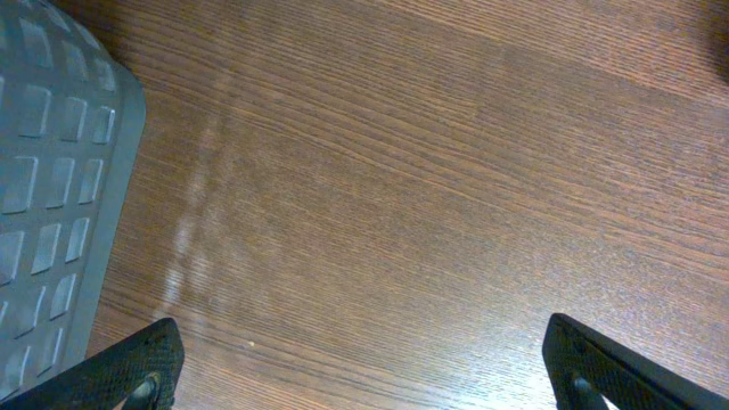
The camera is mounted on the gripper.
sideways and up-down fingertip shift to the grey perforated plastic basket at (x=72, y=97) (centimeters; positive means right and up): [-15, 4]
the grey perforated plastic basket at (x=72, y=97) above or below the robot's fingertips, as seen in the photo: above
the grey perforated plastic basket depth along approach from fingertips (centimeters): 12
